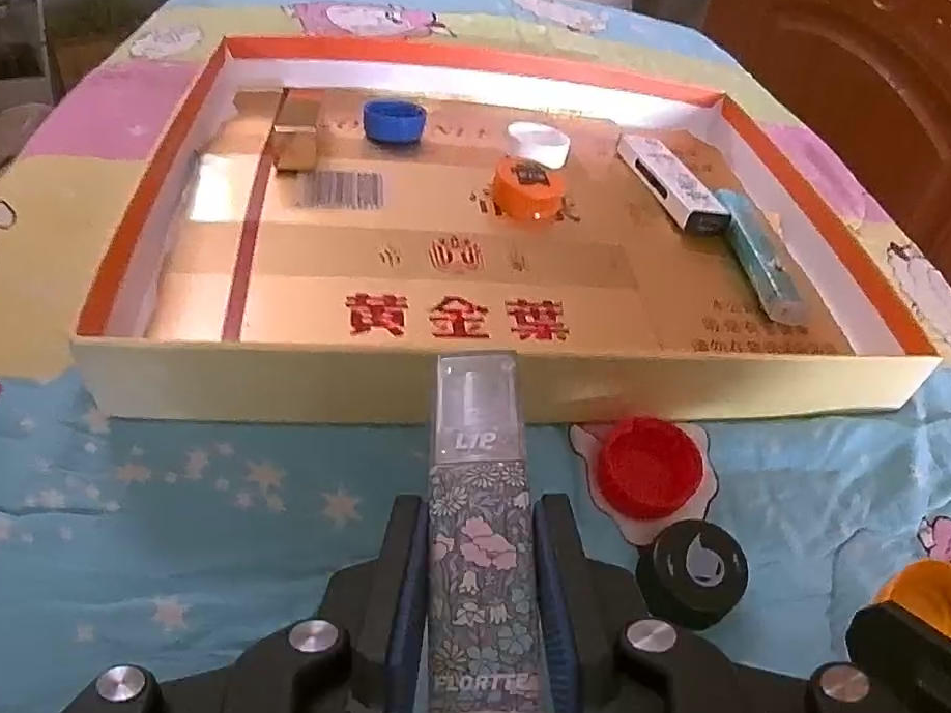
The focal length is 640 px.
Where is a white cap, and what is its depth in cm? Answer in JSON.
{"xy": [537, 144], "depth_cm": 28.7}
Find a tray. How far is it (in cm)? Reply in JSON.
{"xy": [304, 381], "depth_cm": 16.1}
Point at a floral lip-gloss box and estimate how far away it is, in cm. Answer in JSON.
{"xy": [483, 557], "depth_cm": 11.2}
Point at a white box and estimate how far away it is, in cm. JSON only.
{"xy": [671, 181], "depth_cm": 28.7}
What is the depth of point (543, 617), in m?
0.103
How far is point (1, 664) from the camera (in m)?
0.105
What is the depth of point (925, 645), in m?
0.102
